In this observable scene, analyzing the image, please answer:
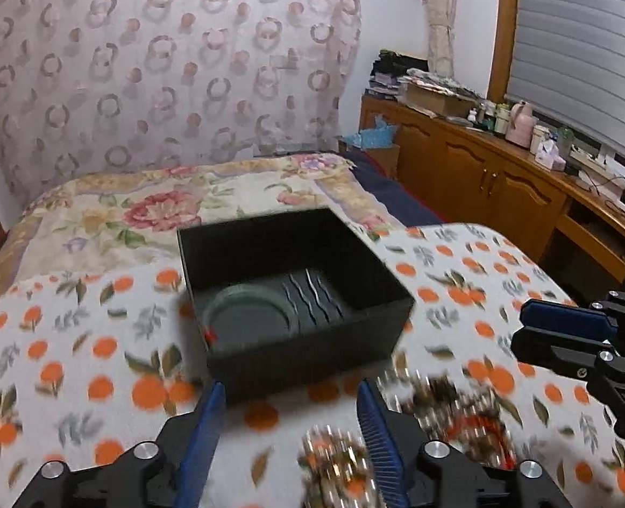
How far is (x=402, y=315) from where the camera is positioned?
197mm

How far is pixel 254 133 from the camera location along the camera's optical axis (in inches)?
78.87

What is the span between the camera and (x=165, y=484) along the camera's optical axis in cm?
5.7

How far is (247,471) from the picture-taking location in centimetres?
14.9

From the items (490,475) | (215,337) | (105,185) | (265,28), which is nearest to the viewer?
(490,475)

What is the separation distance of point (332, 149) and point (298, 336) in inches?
86.46

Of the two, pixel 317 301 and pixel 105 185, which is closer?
pixel 317 301

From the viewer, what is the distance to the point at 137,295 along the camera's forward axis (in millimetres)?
255

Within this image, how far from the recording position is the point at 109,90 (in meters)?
1.464

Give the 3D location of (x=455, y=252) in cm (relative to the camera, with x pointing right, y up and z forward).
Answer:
(16.9, 0.6, 36.7)

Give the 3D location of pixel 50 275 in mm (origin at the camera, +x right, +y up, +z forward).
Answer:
(-503, -21, 491)

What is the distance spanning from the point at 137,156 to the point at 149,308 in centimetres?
188.3

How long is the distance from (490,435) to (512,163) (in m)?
1.423

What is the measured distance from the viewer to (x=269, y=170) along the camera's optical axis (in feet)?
4.283

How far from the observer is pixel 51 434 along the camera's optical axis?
13.8 cm

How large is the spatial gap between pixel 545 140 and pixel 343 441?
165.6 centimetres

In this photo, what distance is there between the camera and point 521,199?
1218mm

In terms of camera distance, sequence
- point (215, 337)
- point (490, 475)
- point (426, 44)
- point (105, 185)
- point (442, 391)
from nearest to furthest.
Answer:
point (490, 475) → point (442, 391) → point (215, 337) → point (105, 185) → point (426, 44)

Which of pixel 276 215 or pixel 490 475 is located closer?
pixel 490 475

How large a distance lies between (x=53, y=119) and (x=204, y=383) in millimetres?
2048

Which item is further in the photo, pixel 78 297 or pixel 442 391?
pixel 78 297

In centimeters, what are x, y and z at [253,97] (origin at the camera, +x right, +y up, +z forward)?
(-34.8, 98.3, 186.8)

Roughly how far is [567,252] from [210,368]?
161.3cm
